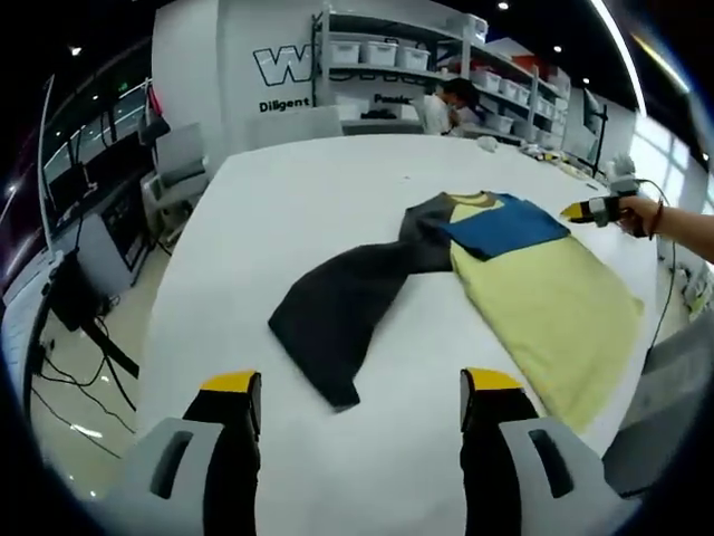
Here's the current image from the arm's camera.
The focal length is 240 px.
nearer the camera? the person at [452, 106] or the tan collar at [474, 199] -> tan collar
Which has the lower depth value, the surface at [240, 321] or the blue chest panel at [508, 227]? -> surface at [240, 321]
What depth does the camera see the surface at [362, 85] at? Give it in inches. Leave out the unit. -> 81.5
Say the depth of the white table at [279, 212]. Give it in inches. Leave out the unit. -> 14.9
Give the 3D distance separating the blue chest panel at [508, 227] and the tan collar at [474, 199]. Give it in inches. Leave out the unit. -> 4.2
